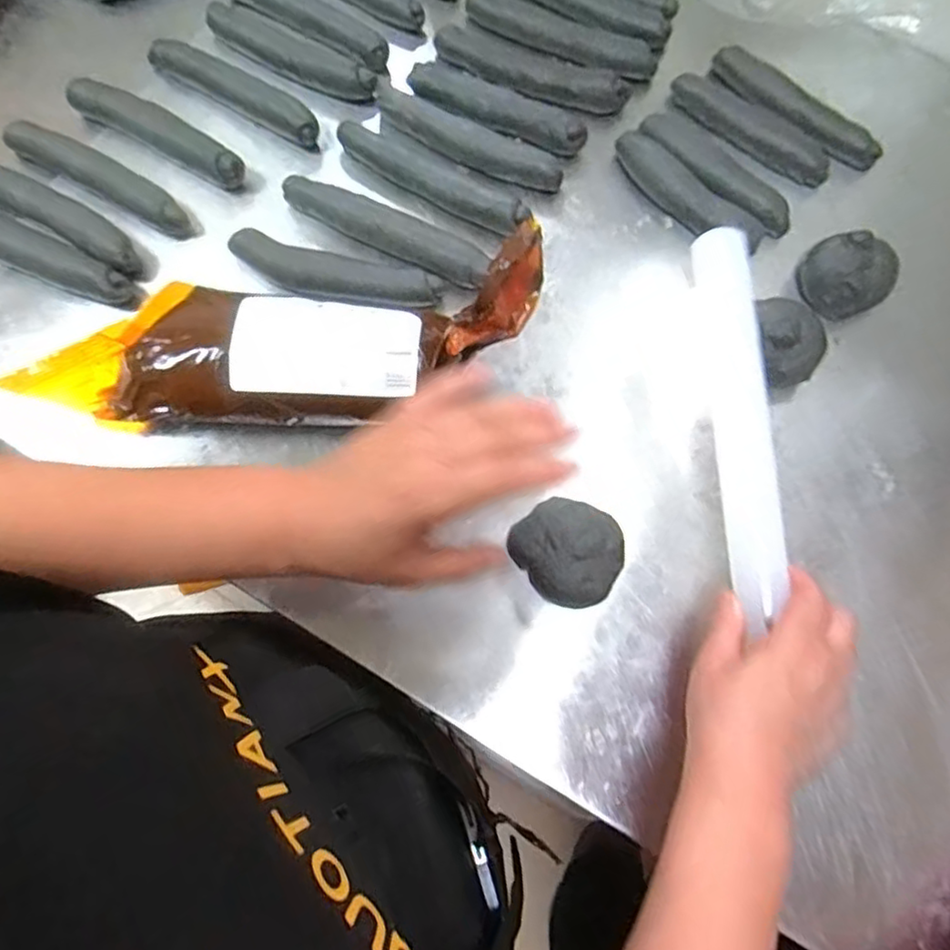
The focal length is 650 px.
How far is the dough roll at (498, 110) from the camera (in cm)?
52.9
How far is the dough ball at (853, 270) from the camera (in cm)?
48.0
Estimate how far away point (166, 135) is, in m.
0.494
